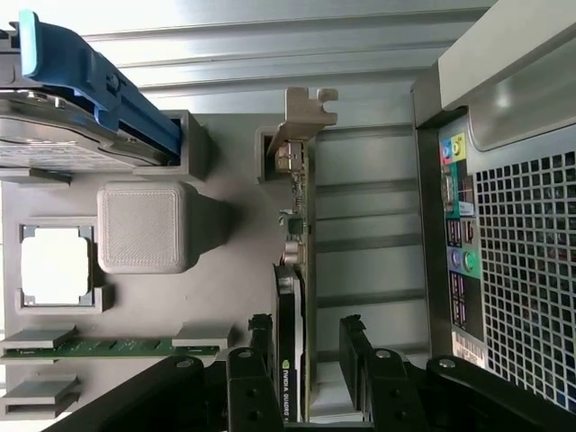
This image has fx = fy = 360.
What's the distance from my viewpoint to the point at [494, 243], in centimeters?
18.5 cm
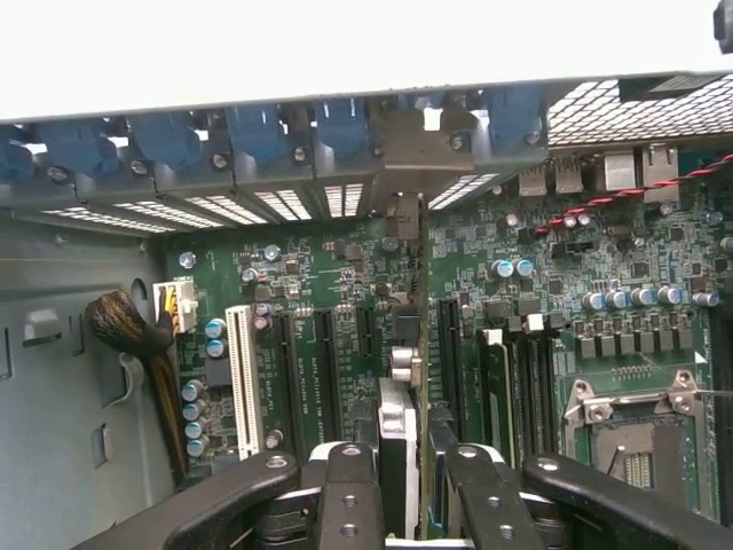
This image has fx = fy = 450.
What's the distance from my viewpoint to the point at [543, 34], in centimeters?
7.6 cm
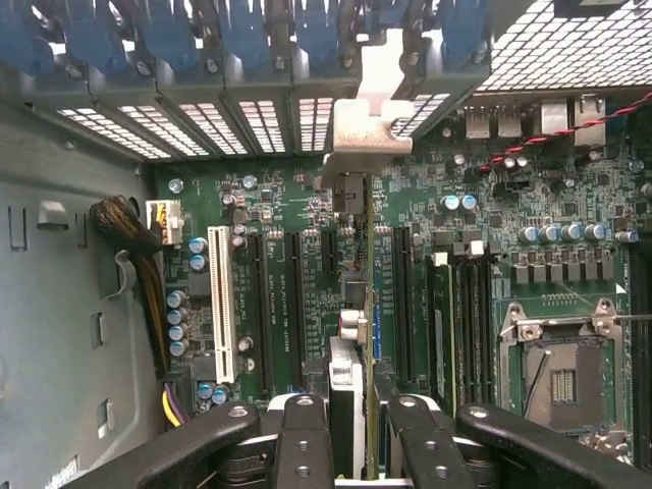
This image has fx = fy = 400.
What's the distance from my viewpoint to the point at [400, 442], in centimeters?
9.1 cm
